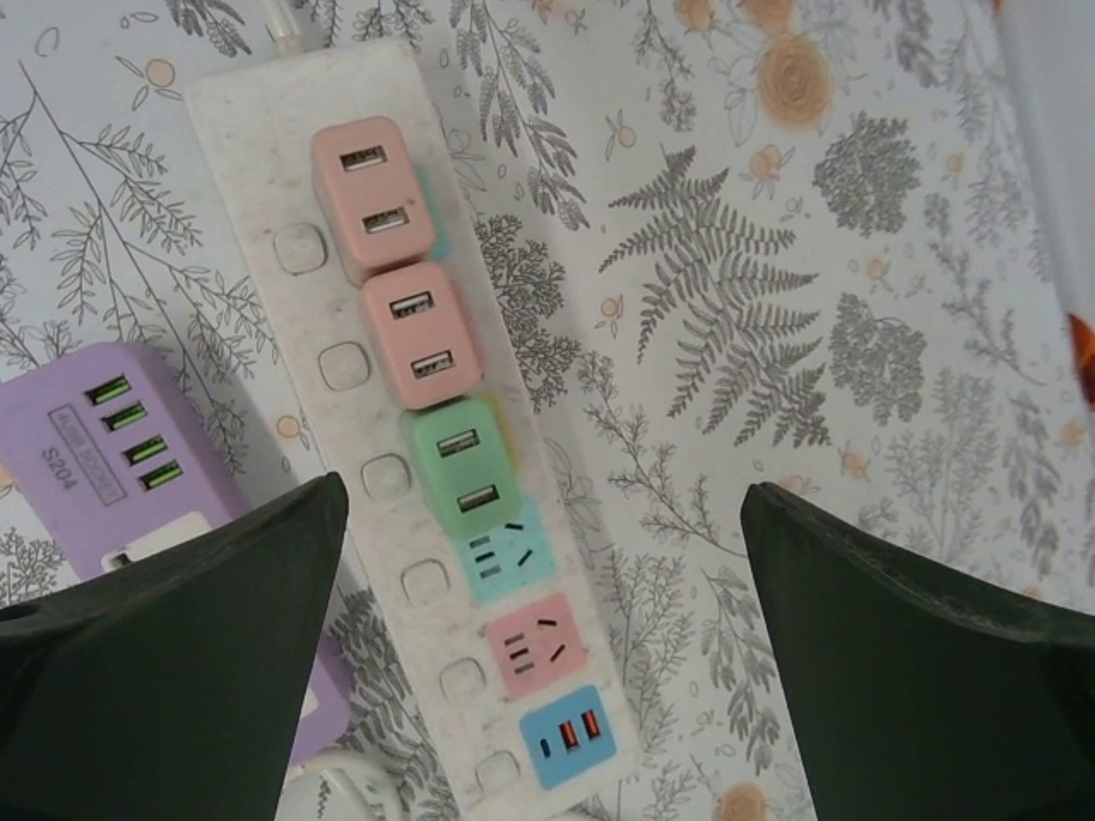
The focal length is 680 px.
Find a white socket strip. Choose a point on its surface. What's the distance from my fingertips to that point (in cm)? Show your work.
Where the fingertips would meet: pixel (543, 494), depth ≈ 14.9 cm
White socket strip: pixel (240, 137), depth ≈ 21.8 cm
Ahead = object depth − fingertip depth = 21.8 − 14.9 = 6.9 cm
Right of the fingertips ≈ -10.0 cm
Down from the fingertips ≈ -10.7 cm
Total distance = √(ahead² + right² + down²) = √(6.9² + (-10.0)² + (-10.7)²) = 16.2 cm
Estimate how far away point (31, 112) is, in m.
0.226
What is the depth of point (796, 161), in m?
0.315
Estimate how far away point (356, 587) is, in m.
0.270
